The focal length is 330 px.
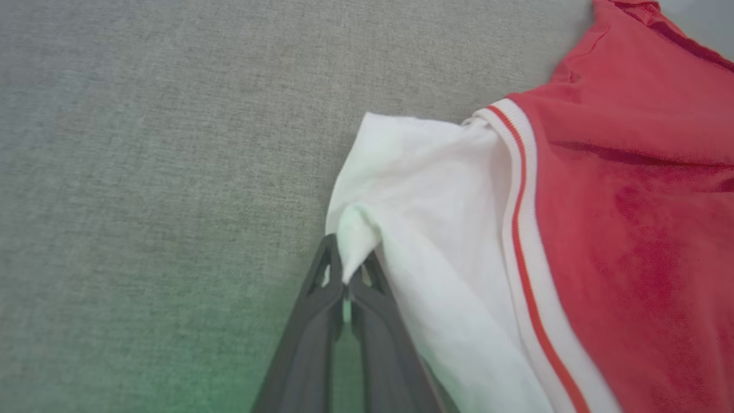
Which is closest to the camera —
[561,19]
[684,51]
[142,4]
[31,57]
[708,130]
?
[31,57]

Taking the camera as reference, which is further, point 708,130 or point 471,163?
point 708,130

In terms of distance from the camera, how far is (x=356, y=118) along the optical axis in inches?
5.51

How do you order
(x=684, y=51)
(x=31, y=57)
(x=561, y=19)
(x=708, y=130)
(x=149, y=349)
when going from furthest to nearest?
(x=684, y=51) → (x=561, y=19) → (x=708, y=130) → (x=31, y=57) → (x=149, y=349)

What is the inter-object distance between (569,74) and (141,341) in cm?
23.2

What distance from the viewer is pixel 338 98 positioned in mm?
143

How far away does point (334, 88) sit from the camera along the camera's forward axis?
144mm

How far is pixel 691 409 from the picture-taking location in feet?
0.381

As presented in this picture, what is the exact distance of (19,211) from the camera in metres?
0.096

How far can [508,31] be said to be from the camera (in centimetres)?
19.8

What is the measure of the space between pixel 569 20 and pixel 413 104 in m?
0.163

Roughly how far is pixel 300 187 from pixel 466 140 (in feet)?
0.221

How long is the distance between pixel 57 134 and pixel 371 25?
144mm

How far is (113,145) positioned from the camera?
111mm

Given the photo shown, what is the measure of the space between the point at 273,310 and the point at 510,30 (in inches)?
8.07

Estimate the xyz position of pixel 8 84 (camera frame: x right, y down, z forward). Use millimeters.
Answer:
(-136, -47, 111)

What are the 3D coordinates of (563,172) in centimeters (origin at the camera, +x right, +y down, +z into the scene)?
(9.2, -1.6, 15.6)

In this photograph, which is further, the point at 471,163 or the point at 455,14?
the point at 455,14

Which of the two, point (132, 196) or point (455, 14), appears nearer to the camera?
point (132, 196)

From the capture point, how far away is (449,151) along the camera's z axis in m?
0.129

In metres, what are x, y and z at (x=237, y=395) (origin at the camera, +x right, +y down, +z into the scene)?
(-0.039, 0.056, 0.093)

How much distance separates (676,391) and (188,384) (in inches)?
6.85

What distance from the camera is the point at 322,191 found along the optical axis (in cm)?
12.3
